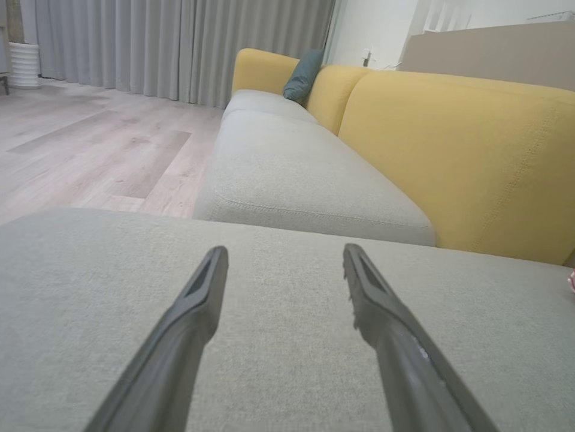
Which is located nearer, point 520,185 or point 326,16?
point 520,185

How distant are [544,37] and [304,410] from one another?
1.227 meters

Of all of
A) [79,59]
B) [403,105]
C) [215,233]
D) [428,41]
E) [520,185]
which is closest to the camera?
[215,233]

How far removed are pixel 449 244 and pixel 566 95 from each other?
379 mm

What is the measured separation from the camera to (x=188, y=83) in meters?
3.425

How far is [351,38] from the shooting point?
8.398ft

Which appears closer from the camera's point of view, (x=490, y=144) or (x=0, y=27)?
(x=490, y=144)

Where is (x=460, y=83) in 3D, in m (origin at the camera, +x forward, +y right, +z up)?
(0.822, 0.484, 0.369)

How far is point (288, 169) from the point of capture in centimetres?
72.7

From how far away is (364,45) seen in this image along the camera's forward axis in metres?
2.280

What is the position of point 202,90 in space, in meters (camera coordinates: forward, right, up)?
(3.486, -1.008, 1.482)

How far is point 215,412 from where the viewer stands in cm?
18.6

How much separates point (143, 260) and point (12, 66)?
3326mm

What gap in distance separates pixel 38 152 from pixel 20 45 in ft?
6.113

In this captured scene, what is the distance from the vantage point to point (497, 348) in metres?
0.283

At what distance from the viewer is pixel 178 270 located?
0.998 ft

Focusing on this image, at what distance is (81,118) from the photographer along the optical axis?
2065 mm

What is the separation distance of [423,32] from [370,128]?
825mm

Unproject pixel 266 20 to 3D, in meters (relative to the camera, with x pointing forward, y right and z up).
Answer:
(3.273, -0.235, 2.154)

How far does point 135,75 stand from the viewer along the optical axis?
3289 millimetres

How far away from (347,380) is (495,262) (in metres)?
0.405

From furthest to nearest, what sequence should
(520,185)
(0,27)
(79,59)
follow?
1. (79,59)
2. (0,27)
3. (520,185)

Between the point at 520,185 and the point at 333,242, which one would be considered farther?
the point at 520,185
